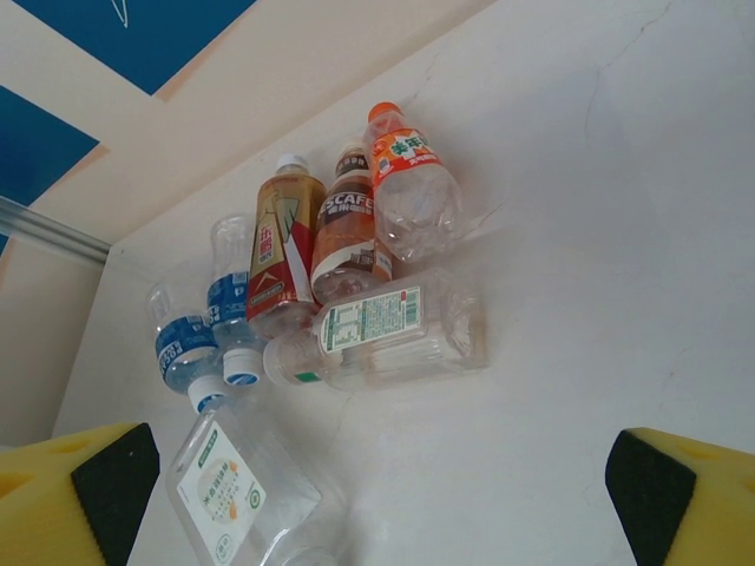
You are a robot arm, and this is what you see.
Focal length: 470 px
To push the blue label at pixel (227, 294) closer to the white label at pixel (362, 321), which way in the camera image should the gripper shove it, left or right?
Answer: Right.
Rotate the picture 270 degrees clockwise. Does the white label at pixel (362, 321) end up above or below the blue-labelled bottle at pixel (231, 236)?
Answer: Above.
Rebuilding this photo as paper cutout layers, should the white label at pixel (362, 321) be placed behind the blue-labelled bottle at pixel (231, 236)?
Answer: No.
If pixel rows were numbered from the bottom of the photo upward, which of the blue-labelled bottle at pixel (231, 236) or the white label at pixel (362, 321) would sit on a higher-numbered row?
Answer: The blue-labelled bottle.
Suppose scene points in front of the lens get negative z values. Which object's z is the maximum of the two, the blue-labelled bottle at pixel (231, 236) or the white label at pixel (362, 321)?
Answer: The white label.
If the two vertical halves of the frame changed places, would the blue label at pixel (227, 294) be found to the left of the centre line?
Answer: No.
